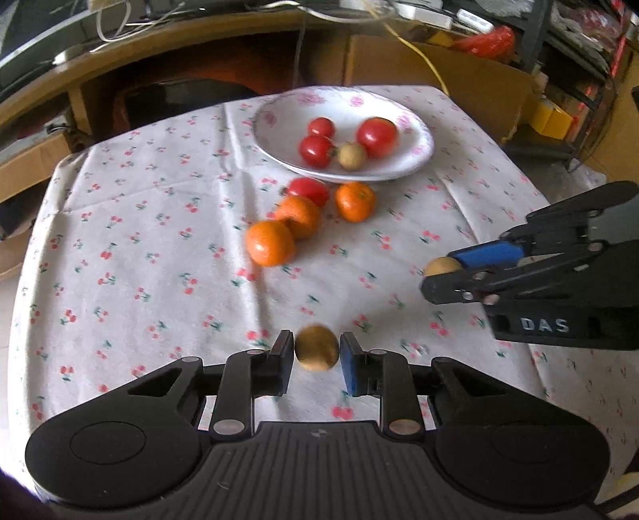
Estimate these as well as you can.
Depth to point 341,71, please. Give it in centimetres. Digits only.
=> 40.7
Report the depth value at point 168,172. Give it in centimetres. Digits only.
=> 26.8
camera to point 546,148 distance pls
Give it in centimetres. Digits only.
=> 74.6
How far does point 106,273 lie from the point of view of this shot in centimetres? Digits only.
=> 20.0
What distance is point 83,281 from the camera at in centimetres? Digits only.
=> 19.2
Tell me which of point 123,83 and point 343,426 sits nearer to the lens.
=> point 343,426
